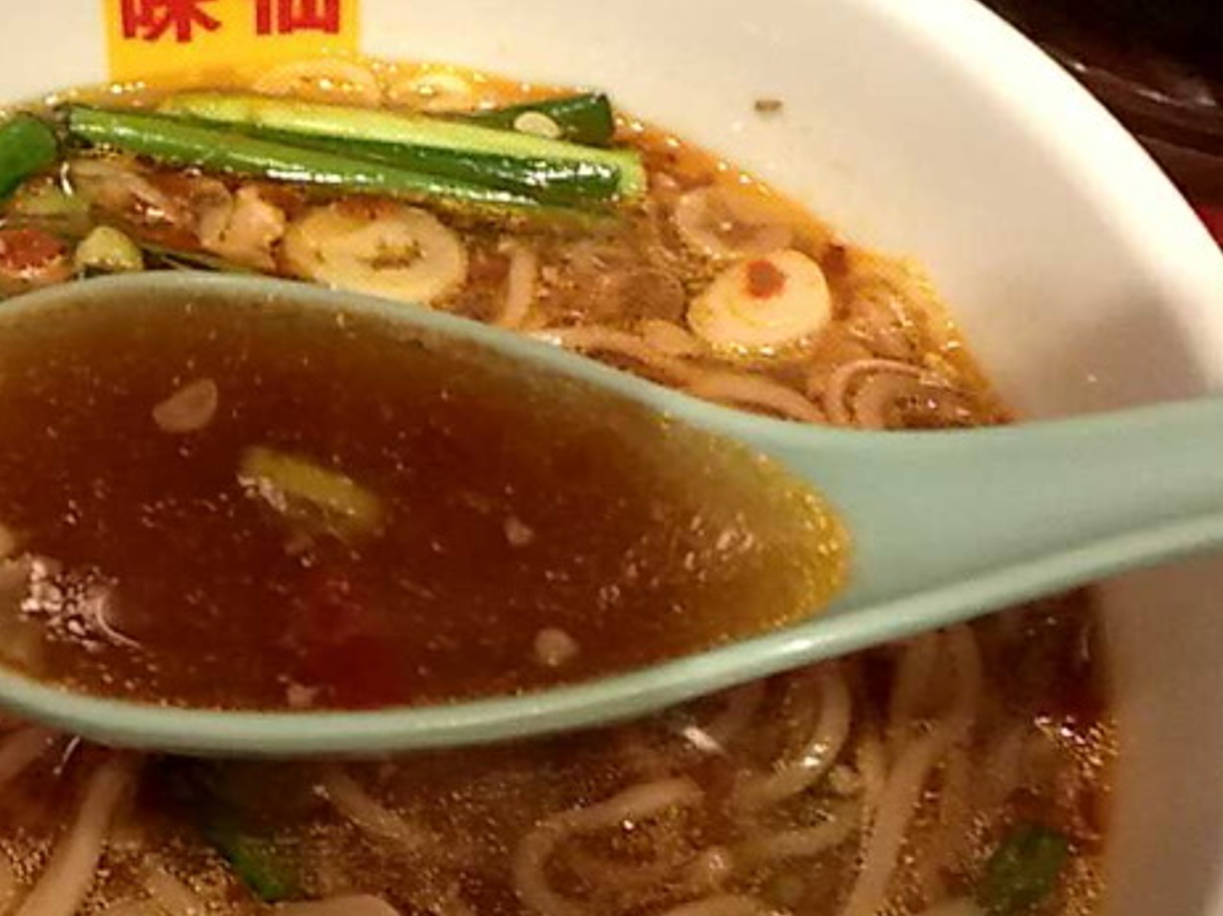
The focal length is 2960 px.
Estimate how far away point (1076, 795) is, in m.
0.255
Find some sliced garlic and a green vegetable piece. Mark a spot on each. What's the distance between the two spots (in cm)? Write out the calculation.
Sliced garlic: pixel (377, 250), depth ~ 28.8 cm
Green vegetable piece: pixel (276, 160), depth ~ 29.1 cm
Gap in the image plane ~ 1.3 cm
Depth gap = 29.1 - 28.8 = 0.3 cm
Total distance = sqrt(gap in the image plane**2 + depth gap**2) = sqrt(1.3**2 + 0.3**2) = 1.3 cm
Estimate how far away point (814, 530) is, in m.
0.242
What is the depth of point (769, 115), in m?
0.286
